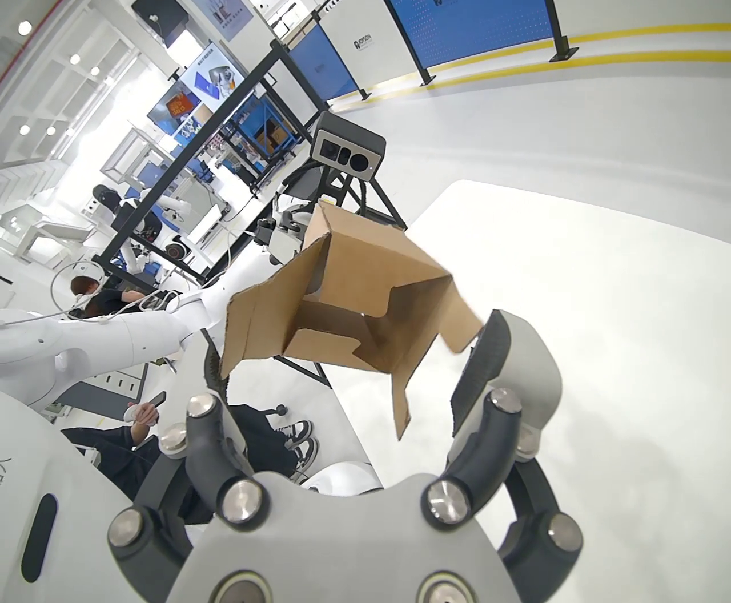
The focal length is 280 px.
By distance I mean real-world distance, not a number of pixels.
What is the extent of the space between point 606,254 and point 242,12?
4776 millimetres

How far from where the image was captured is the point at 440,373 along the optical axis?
0.486m

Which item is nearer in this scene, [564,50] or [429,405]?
[429,405]

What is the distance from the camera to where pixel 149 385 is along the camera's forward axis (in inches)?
95.13

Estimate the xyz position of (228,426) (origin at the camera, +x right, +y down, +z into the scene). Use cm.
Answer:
(-3.8, 3.7, 8.0)

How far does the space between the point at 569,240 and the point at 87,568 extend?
2.446 ft

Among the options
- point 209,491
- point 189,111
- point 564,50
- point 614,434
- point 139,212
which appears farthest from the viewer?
point 189,111

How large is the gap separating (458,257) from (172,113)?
4742 mm

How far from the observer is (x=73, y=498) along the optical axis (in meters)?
0.239

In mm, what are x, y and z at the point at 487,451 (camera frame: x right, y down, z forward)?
(33, 39, 70)

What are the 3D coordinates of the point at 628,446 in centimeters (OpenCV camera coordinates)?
(31.4, 17.1, 29.6)

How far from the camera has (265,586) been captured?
0.152 ft

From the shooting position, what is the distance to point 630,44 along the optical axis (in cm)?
128.5

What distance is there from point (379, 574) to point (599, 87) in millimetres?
2356

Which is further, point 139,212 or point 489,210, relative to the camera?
point 139,212

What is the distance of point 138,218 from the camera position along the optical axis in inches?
29.97

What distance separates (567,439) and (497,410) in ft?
1.228

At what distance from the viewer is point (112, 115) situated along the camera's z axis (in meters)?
4.036

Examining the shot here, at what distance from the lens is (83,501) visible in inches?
9.72

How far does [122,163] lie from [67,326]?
4021mm

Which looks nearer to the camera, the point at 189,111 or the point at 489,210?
the point at 489,210

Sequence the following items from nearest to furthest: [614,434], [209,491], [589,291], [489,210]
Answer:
[209,491]
[614,434]
[589,291]
[489,210]

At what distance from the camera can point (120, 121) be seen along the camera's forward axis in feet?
13.340
